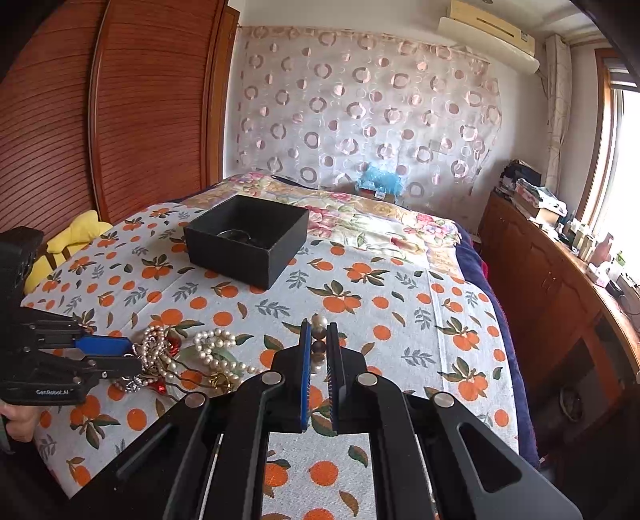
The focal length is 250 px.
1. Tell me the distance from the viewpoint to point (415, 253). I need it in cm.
Estimated at 99.2 centimetres.
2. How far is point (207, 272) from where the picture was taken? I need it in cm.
Somewhere near 29.7 centimetres.
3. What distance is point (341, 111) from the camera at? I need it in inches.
67.0 inches, roughly.
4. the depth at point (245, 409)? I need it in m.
0.062 metres.
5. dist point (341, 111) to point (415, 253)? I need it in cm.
It comes to 142.7 centimetres.
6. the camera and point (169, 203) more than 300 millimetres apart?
Yes.
